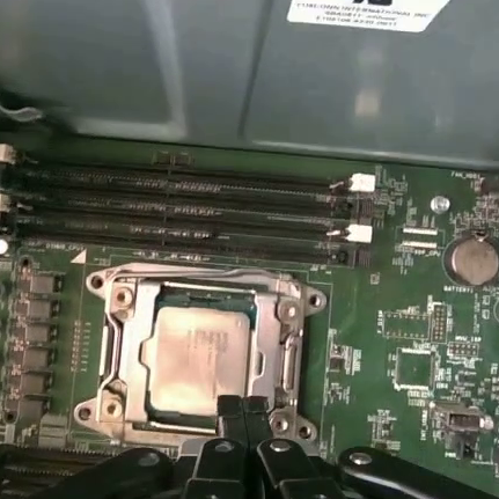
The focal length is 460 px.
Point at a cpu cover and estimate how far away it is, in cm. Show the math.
Location: (287, 345)
Opposite edges: (101, 350), (300, 364)
Size in the image = √((300 - 101)² + (364 - 350)²) = 199 px
Physical size ≈ 8.3 cm
Depth = focal length · physical size / size in the image = 460 · 8.3 / 199 = 19.2 cm
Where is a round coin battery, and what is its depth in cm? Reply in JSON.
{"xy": [476, 261], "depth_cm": 19.4}
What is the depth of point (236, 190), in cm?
19.9
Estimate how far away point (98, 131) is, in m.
0.202
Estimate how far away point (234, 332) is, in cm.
18.9
